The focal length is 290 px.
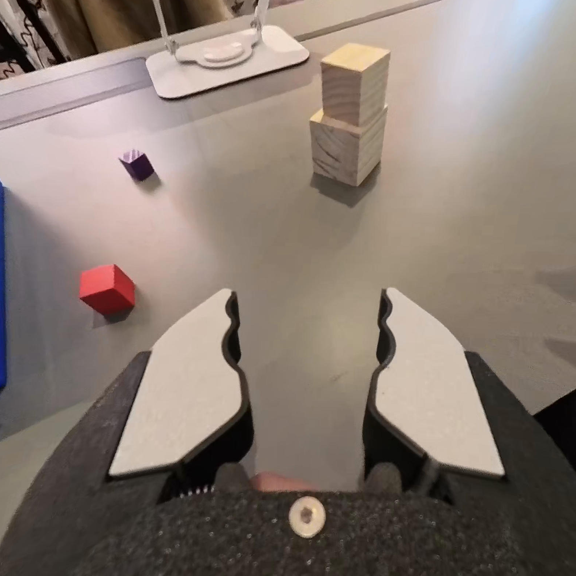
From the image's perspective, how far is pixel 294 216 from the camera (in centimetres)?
27.4

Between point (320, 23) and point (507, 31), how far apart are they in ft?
0.96

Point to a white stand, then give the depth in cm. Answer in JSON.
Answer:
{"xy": [227, 59], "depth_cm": 46.9}

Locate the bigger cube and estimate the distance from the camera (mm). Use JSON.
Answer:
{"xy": [346, 148], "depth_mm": 263}

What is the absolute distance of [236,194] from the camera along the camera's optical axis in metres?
0.30

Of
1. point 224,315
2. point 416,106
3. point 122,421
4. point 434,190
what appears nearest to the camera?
point 122,421

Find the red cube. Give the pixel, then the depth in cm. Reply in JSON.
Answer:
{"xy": [107, 290], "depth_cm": 22.0}

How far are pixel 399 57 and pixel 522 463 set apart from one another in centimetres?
53.2

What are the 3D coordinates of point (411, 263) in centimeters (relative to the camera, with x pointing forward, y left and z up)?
(22.5, -9.8, 1.8)

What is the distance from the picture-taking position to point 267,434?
0.556 ft

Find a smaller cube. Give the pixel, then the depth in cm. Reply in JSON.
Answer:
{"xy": [354, 82], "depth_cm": 22.9}

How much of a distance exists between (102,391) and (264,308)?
4.72 inches

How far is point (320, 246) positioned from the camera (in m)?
0.25

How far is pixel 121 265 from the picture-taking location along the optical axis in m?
0.27

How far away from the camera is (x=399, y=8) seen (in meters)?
0.54

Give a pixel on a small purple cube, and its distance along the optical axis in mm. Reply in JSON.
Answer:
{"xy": [137, 164], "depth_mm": 328}

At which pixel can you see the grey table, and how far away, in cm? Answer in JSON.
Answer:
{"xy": [455, 226], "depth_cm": 24.0}

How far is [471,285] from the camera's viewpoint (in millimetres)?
206

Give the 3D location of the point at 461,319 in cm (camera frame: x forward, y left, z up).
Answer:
(19.2, -12.1, -2.2)

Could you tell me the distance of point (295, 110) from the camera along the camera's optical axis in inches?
15.07

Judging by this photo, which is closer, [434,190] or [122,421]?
[122,421]

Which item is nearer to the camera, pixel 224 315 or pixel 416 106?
pixel 224 315

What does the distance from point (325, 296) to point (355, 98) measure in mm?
155
